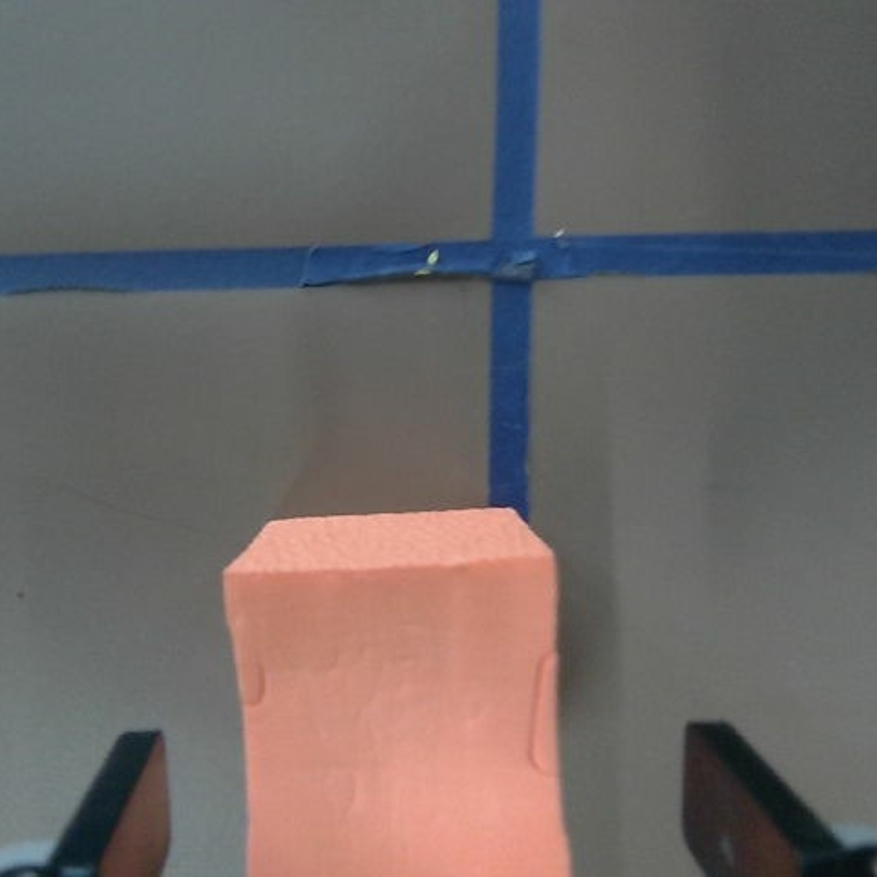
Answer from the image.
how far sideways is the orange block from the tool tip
That's 0.5 cm to the left.

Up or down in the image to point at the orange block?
Move the hand up.

